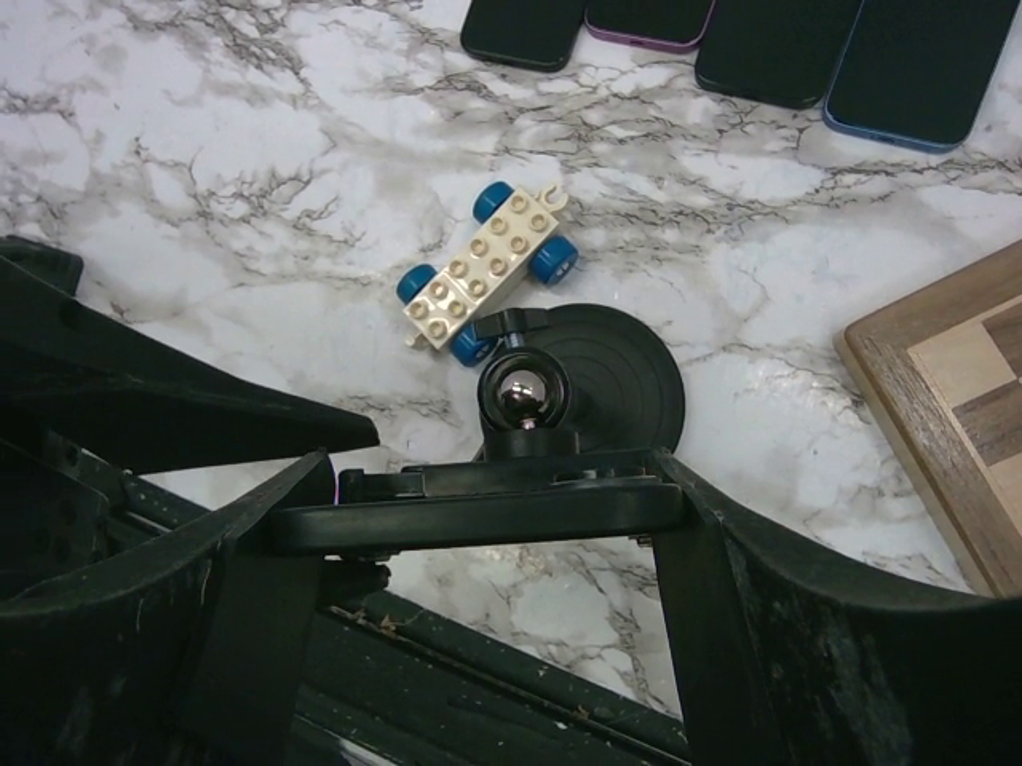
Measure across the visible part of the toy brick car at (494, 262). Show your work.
True size ≈ 12.2 cm
Endpoints: (414, 346), (562, 193)
Size in pixels = √((562 - 414)² + (346 - 193)²) = 213 px
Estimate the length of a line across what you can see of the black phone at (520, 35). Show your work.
True size ≈ 7.1 cm
Endpoints: (462, 35), (577, 35)
Size in pixels = 577 - 462 = 115 px
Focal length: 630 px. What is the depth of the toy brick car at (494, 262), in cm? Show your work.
Distance from the camera = focal length · true size / size in pixels = 630 · 12.2 / 213 = 36.1 cm
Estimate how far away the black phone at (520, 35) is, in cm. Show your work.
Distance from the camera = focal length · true size / size in pixels = 630 · 7.1 / 115 = 38.9 cm
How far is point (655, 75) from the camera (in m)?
0.358
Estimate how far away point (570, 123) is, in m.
0.367
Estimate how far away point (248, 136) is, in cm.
41.9
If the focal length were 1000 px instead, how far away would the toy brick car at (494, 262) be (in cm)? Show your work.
Distance from the camera = focal length · true size / size in pixels = 1000 · 12.2 / 213 = 57.3 cm
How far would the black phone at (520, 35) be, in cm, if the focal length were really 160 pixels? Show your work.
Distance from the camera = focal length · true size / size in pixels = 160 · 7.1 / 115 = 9.9 cm
